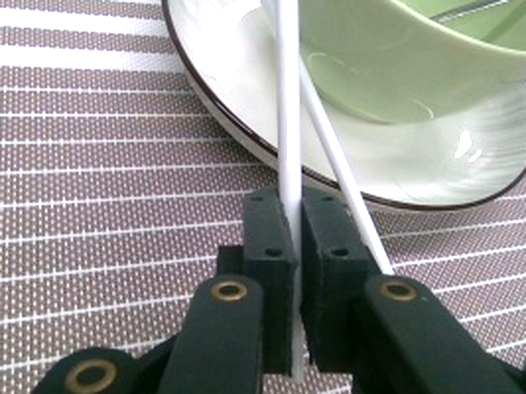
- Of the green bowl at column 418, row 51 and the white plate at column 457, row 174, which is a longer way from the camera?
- The white plate lies farther out.
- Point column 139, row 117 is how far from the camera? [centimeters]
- I'd estimate 17.0 centimetres.
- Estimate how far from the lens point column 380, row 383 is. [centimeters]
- About 7.0 centimetres from the camera.
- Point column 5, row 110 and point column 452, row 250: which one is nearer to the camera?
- Looks like point column 5, row 110.
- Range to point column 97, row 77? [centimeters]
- 17.3 centimetres.
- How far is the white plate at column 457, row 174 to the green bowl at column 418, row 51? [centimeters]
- Close to 7.4 centimetres.
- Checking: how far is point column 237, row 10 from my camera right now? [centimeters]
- Roughly 20.9 centimetres.
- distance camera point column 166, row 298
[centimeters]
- It's about 13.8 centimetres away.
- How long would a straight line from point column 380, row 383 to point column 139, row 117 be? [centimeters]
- I get 13.6 centimetres.
